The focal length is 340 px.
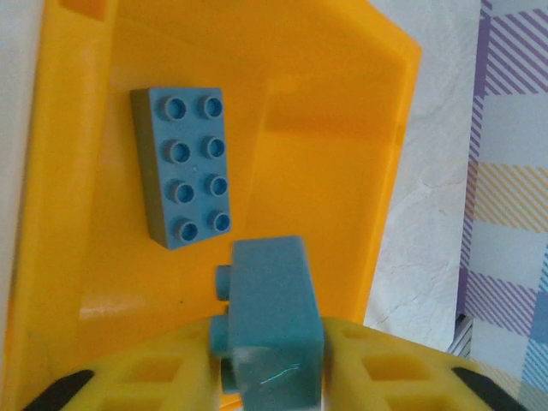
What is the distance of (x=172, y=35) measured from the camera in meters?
0.139

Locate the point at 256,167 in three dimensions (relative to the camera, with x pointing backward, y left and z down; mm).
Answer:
(-183, 7, -21)

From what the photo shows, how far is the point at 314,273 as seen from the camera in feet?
0.485

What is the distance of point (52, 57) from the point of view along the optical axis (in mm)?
61

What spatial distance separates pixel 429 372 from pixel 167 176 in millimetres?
107

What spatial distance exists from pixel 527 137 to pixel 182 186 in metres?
0.443

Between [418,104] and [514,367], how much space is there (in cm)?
49.3

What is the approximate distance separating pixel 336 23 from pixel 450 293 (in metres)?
0.445

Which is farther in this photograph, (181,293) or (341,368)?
(181,293)

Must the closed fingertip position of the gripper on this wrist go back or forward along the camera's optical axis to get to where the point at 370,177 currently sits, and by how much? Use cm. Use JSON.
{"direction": "forward", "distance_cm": 3.7}

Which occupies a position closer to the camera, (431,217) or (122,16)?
(122,16)

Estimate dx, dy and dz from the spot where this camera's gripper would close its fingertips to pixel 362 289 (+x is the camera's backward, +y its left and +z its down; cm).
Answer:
(-4.2, -3.7, -0.2)

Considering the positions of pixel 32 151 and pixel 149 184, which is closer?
pixel 32 151

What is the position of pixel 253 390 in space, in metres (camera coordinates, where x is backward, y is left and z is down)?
(-0.076, 0.003, 0.042)

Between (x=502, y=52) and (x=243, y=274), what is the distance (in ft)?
1.495

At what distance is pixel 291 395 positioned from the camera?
0.077m

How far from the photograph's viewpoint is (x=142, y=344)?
73 mm

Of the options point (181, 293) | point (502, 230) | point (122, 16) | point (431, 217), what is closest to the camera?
point (122, 16)

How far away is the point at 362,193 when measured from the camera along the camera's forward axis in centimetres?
13.2

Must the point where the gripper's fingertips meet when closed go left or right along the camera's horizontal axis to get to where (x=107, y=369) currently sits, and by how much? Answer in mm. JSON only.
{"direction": "left", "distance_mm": 31}

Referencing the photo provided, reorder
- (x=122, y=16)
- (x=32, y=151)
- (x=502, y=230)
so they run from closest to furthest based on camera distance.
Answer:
(x=32, y=151) → (x=122, y=16) → (x=502, y=230)

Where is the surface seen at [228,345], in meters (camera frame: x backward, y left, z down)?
(-0.071, 0.009, 0.029)

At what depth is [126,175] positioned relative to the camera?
0.140m

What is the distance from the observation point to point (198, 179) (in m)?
0.139

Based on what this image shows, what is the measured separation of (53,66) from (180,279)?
122 mm

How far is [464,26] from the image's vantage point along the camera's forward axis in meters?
0.316

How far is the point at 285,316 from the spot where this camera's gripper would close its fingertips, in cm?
2.1
